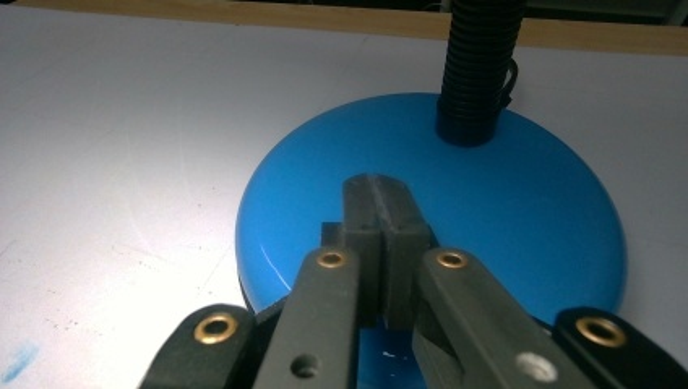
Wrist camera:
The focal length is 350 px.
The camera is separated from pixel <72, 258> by 154 millimetres.
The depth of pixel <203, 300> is 135 millimetres.
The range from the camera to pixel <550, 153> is 137 millimetres.
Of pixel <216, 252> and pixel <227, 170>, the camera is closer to pixel <216, 252>.
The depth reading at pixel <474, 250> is 112 millimetres.
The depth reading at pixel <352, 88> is 226 millimetres.
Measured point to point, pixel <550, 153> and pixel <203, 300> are 147 millimetres apart.
